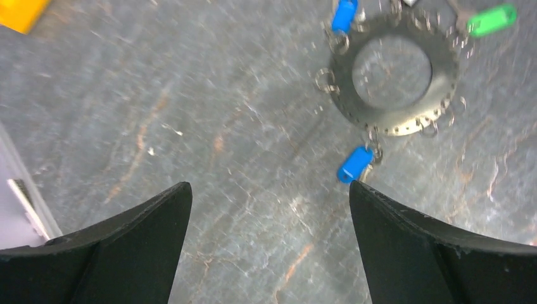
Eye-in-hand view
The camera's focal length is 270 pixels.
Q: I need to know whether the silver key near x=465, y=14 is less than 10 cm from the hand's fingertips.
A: nope
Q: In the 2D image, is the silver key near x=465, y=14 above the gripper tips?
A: yep
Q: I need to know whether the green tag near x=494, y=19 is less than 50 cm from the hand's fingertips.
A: yep
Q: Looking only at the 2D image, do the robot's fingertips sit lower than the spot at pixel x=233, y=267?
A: nope
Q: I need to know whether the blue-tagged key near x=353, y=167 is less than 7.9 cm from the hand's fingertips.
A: nope
